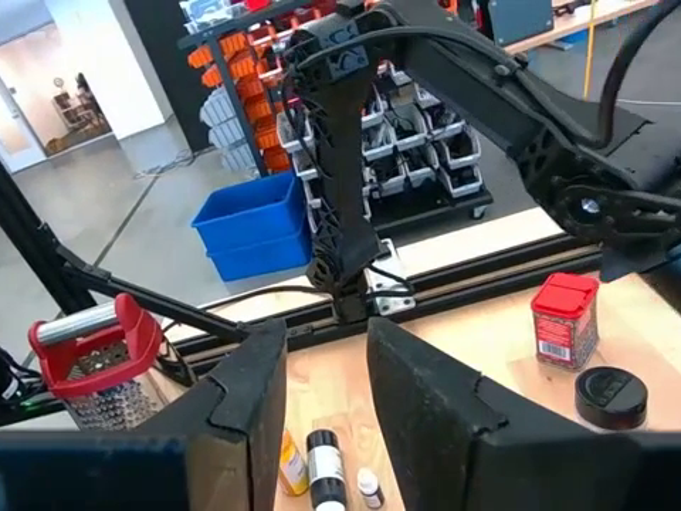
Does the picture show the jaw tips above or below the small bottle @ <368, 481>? above
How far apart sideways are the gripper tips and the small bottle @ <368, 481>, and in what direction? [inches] 2.8 in right
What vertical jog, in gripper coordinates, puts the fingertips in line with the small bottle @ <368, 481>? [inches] 11.4 in down
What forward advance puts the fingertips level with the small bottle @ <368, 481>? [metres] 0.230 m
